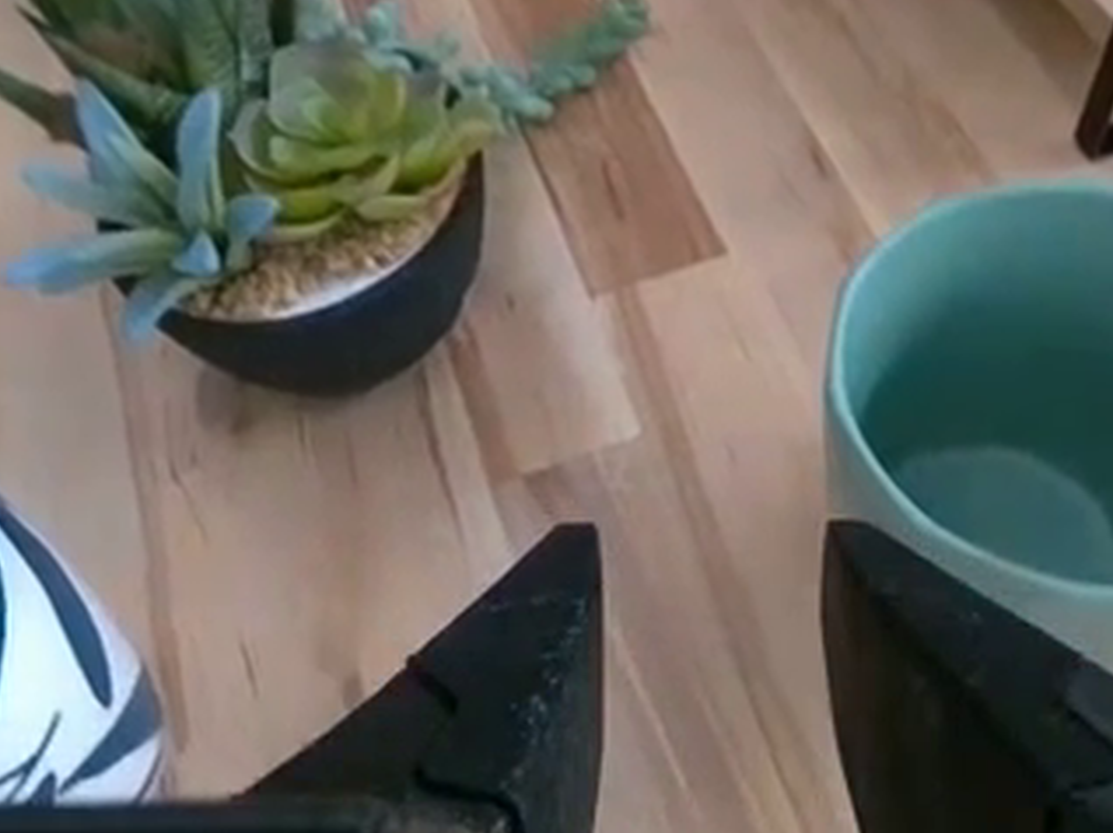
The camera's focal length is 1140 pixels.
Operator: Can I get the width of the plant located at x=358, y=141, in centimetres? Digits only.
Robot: 6.2
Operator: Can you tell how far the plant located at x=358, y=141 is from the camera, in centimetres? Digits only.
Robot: 27.4
